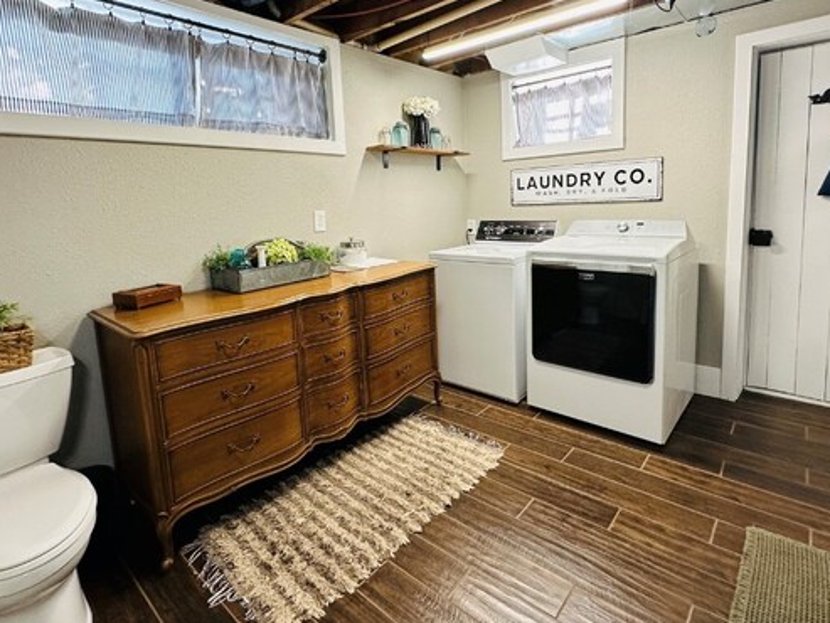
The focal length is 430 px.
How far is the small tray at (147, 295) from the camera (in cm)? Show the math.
Edge pixels: (111, 303), (182, 290)
Actual size ≈ 29.7 cm
Size in pixels = √((182 − 111)² + (303 − 290)²) = 72 px
Distance from the camera = focal length × actual size / size in pixels = 430 × 29.7 / 72 = 177.4 cm
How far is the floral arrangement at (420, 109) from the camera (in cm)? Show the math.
Edge pixels: (402, 103), (440, 109)
Actual size ≈ 27.7 cm
Size in pixels = √((440 − 402)² + (109 − 103)²) = 38 px
Distance from the camera = focal length × actual size / size in pixels = 430 × 27.7 / 38 = 313.4 cm
